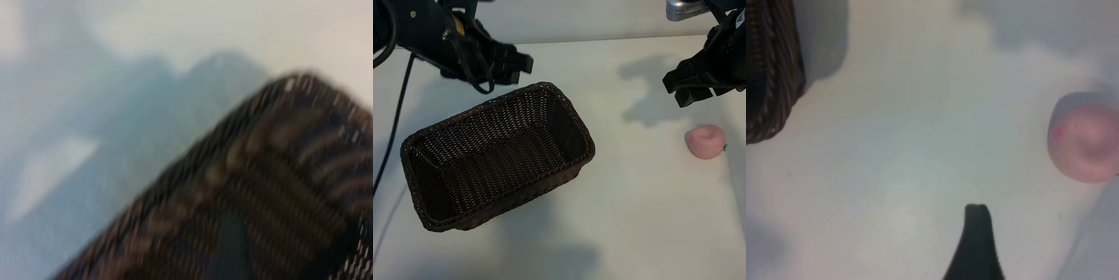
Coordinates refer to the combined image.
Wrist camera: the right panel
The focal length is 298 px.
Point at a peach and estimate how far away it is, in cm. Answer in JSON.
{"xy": [1085, 139], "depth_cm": 20.0}
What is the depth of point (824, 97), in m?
0.233
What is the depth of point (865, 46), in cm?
22.9
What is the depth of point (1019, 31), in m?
0.223
